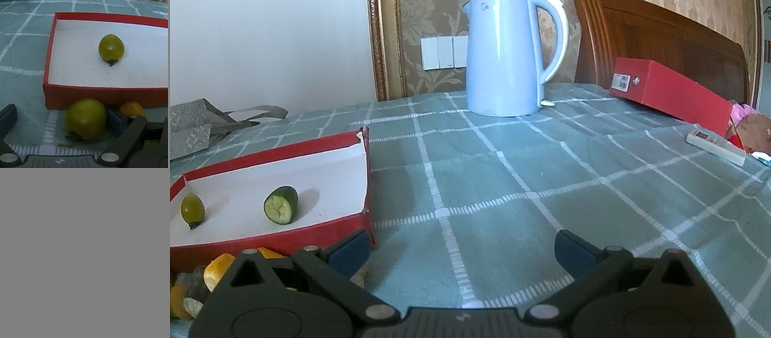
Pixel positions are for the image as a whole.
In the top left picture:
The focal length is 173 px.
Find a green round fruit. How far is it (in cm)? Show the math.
Position in the image: (111, 49)
Edge pixels: (101, 39), (121, 59)
Apparent span = sqrt((121 - 101)^2 + (59 - 39)^2) = 28 px
Real span ≈ 3.7 cm
Distance = focal length * real span / apparent span = 173 * 3.7 / 28 = 22.9 cm
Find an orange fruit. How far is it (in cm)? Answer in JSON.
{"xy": [132, 108], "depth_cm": 13.9}
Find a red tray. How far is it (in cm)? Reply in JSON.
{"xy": [130, 94], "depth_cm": 14.9}
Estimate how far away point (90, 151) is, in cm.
12.8
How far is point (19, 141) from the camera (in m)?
0.136
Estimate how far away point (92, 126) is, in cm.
12.6
